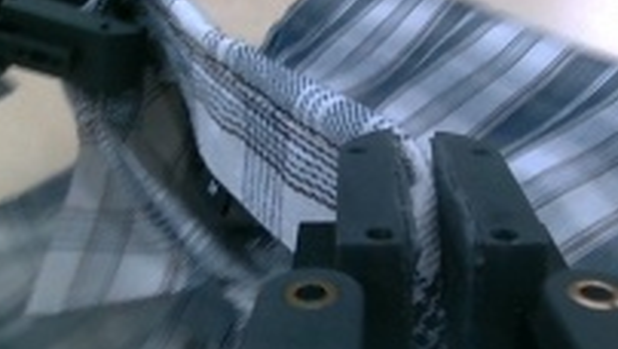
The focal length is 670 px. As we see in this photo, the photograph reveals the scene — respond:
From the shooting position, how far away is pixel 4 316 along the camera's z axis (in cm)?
32.8

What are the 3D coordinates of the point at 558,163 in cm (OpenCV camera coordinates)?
(12.7, -0.6, 33.0)

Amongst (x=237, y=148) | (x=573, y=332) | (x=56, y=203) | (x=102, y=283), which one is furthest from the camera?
(x=56, y=203)

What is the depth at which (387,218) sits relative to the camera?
0.082 meters

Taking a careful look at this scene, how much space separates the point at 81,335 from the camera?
0.308 meters

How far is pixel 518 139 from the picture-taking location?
0.347m

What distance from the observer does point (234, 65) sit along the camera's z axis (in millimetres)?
175

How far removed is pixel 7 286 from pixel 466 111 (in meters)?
0.258

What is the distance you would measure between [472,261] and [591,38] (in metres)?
0.371

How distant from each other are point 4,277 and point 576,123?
308mm

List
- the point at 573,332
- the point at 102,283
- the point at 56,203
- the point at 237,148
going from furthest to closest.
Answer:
the point at 56,203, the point at 102,283, the point at 237,148, the point at 573,332

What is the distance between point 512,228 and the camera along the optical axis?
7.8 centimetres

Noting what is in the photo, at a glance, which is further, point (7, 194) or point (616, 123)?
point (7, 194)

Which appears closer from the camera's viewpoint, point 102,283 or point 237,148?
point 237,148

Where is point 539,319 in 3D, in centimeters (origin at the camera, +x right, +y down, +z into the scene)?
(2.5, 1.6, 7.0)

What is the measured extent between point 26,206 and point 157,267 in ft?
0.428

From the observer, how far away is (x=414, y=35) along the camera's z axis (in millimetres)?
427

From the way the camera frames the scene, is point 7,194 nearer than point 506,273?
No

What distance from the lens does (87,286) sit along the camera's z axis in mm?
313

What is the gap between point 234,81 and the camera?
0.577 ft

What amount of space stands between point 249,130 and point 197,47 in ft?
0.101

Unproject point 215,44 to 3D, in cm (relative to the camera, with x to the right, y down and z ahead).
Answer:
(-2.5, -3.5, 18.1)

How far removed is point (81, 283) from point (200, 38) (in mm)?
171
